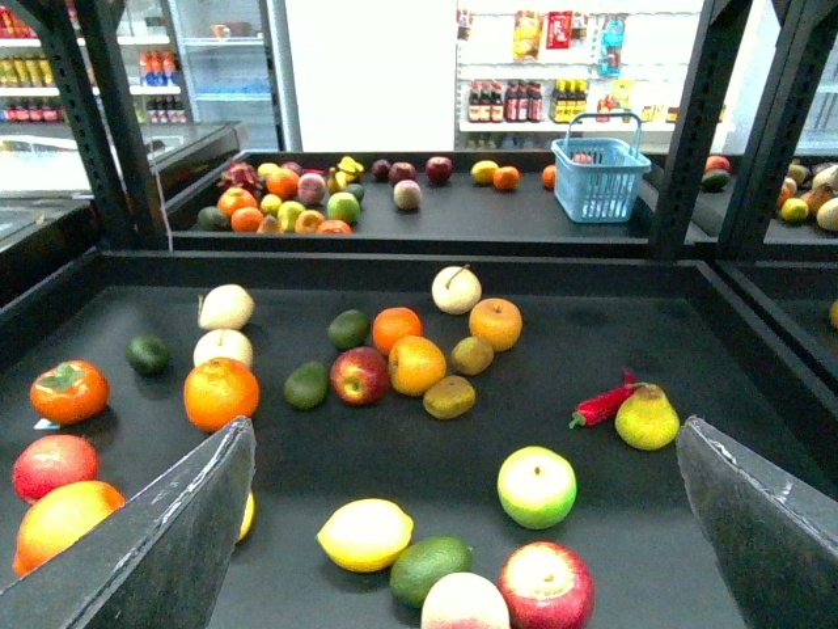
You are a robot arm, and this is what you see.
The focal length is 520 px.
What distance separates the shelf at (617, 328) from the camera? A rough figure will do. Answer: 91 cm
Identify the one closer to the camera: the whole yellow lemon or the blue basket. Answer: the whole yellow lemon
Would you mind estimating how wide the whole yellow lemon is? A rough figure will do. Answer: 8 cm
In this picture, how far from the camera is the green-yellow apple? A rough figure will do. Answer: 54 cm
